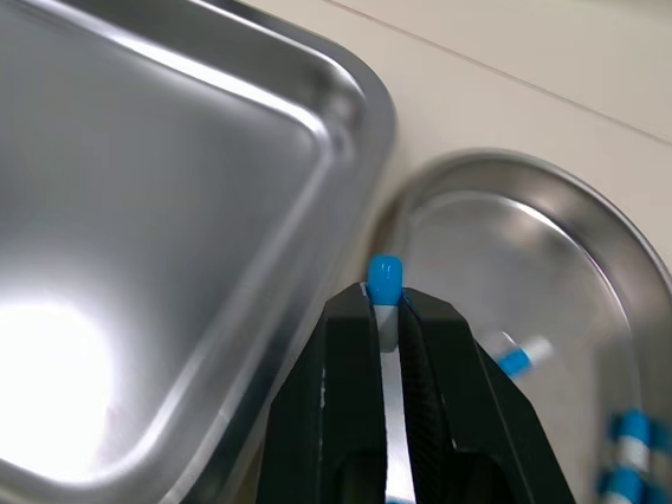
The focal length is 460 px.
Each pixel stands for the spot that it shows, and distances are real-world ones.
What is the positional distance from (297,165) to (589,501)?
158 mm

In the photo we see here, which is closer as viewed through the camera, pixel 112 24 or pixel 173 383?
pixel 173 383

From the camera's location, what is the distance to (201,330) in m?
0.149

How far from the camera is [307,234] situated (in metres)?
0.169

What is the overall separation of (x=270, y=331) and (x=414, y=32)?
0.197 metres

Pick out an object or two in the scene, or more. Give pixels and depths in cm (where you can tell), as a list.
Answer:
- blue-white capsule (385, 276): 9.7 cm
- tray (146, 193)

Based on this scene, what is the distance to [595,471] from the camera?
0.145m

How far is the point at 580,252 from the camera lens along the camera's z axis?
188mm

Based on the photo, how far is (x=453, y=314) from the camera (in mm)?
83

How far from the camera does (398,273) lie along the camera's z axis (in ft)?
0.324

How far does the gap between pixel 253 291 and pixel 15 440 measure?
7.7cm

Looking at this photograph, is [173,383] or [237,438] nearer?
[237,438]

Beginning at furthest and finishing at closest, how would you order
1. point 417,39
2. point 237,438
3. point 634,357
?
point 417,39 → point 634,357 → point 237,438

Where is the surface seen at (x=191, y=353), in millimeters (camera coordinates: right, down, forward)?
(-45, 32, 144)

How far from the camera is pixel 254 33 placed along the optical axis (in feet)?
0.651

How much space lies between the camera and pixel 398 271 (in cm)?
9.9

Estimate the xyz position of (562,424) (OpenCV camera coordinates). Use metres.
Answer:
(0.077, 0.059, 0.153)

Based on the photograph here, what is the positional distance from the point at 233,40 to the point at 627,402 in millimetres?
212
